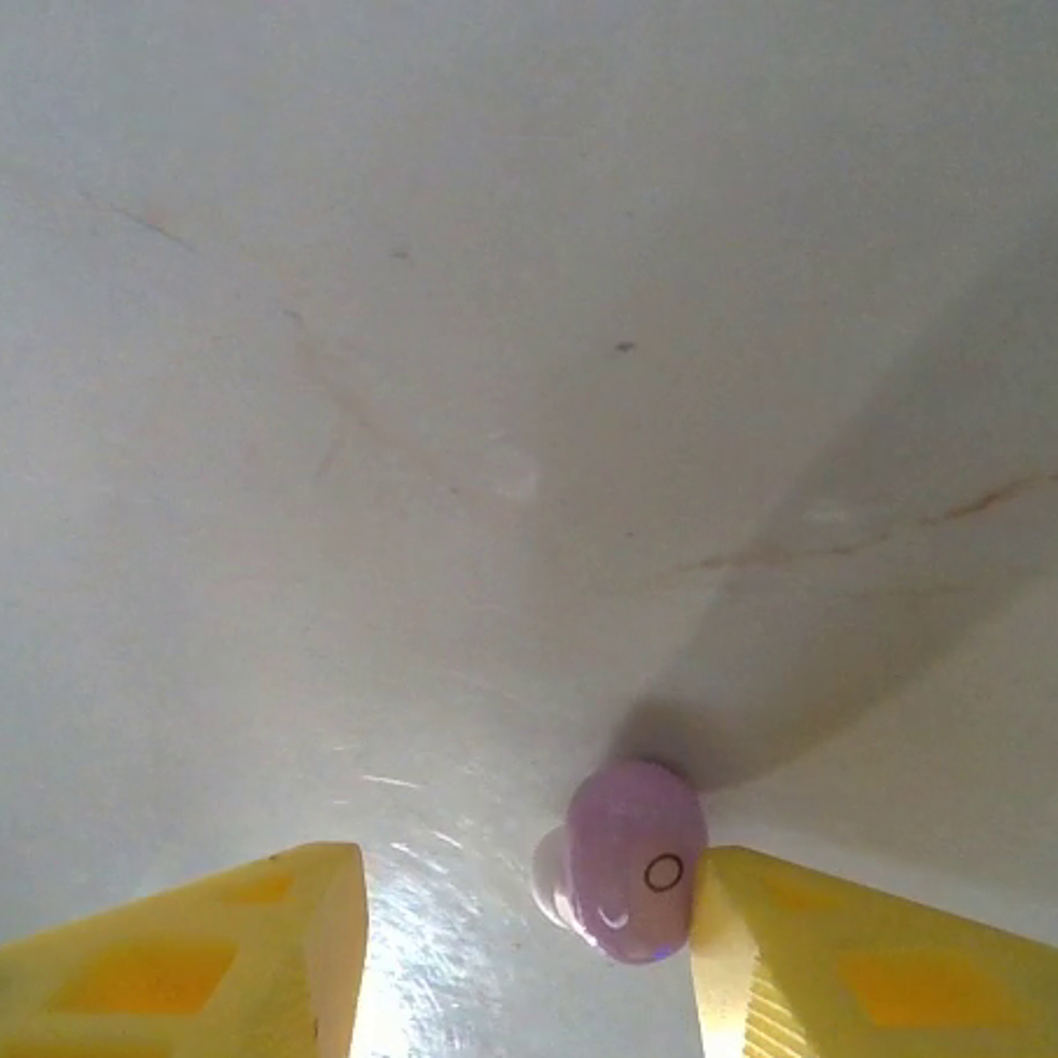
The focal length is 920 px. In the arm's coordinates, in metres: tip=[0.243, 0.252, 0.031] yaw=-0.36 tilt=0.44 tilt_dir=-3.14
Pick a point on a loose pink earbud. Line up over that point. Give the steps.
Loose pink earbud: pixel (636, 862)
Spot straight below the gripper: (559, 832)
Gap right in the image ~ 0.009 m
Gap up in the image ~ 0.000 m
Image right, in the arm's axes = (cos(yaw), sin(yaw)) = (cos(-0.36), sin(-0.36)) = (0.936, -0.352)
Image up, in the arm's axes = (-sin(yaw), cos(yaw)) = (0.352, 0.936)
Move = gap right * image right + gap up * image up = 0.009 * (0.936, -0.352) + 0.000 * (0.352, 0.936) = (0.008, -0.003) m
New position = tip + move = (0.243, 0.252) + (0.008, -0.003) = (0.251, 0.249) m
Length of the move = sqrt(0.008**2 + (-0.003)**2) = 0.009 m
Lined up already (within 0.02 m)? 0.009 < 0.02, so yes
